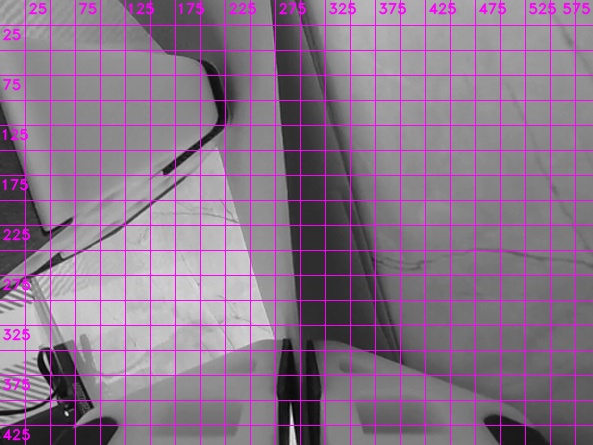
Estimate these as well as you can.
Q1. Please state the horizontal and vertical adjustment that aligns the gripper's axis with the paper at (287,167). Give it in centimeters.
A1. left 0.2; up 3.2

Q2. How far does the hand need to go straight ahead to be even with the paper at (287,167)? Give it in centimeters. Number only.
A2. 1.9

